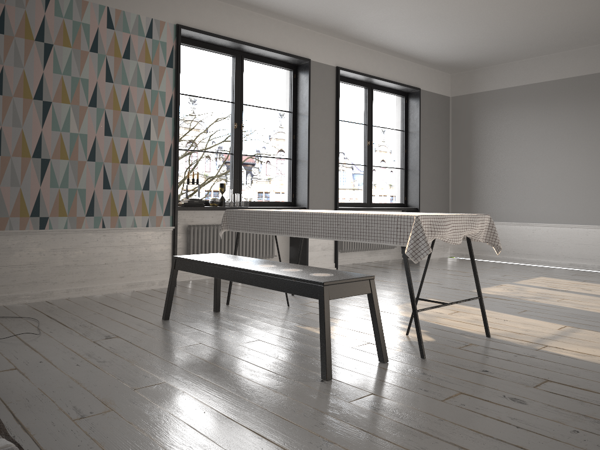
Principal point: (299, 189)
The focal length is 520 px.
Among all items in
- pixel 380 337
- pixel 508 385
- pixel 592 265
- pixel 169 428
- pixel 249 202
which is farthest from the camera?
pixel 592 265

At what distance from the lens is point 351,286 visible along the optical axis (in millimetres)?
2680

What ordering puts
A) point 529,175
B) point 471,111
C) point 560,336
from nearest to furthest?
point 560,336 → point 529,175 → point 471,111

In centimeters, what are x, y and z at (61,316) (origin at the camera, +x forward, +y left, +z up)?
(376, 173, -92)

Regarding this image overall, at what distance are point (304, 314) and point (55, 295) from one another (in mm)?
2165

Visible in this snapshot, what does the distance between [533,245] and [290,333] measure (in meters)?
5.36

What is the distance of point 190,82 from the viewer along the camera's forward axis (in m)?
40.3

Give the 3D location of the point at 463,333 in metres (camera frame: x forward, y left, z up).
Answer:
(3.42, -1.08, -0.95)

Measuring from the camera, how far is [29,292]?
4.28 m

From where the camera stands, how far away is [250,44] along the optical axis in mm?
5783

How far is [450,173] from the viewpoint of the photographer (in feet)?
27.9

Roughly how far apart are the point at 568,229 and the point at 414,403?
231 inches

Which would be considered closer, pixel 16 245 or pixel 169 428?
pixel 169 428

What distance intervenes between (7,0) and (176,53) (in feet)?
4.95

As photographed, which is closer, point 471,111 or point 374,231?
point 374,231

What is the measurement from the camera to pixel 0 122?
416 cm

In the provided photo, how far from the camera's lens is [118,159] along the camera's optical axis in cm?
480

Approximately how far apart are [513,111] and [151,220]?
5568 mm

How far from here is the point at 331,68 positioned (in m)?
6.69

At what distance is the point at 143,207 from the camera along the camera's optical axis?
16.3 ft

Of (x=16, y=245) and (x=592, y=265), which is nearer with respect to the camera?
(x=16, y=245)

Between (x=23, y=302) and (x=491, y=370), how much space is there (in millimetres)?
3597

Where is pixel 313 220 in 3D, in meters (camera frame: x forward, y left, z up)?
(3.44, -0.09, -0.21)
